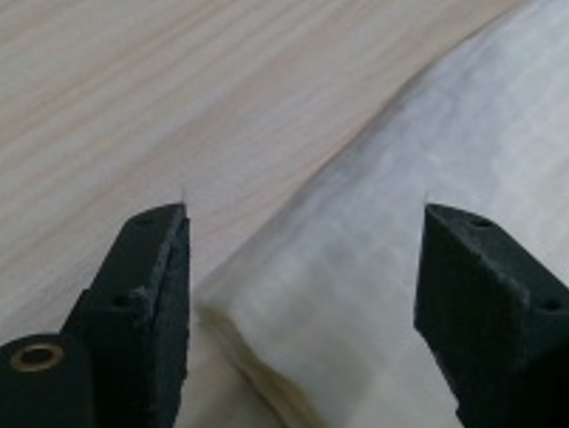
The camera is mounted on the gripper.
Okay, how far behind the point at 60,395 does the point at 250,420 sit (m)? Round it. Digits only. Answer: 0.07
Estimate the camera's range to the point at 21,185. Answer in m. Round it. Digits only. Answer: 0.15
Which one is more distant from the lens: the point at 242,304 or the point at 219,29? Answer: point at 219,29
is the point at 9,324 nearer to camera compared to the point at 445,279 Answer: no
The point at 9,324 from the point at 445,279, distance (m)? Round it. Digits only. Answer: 0.09
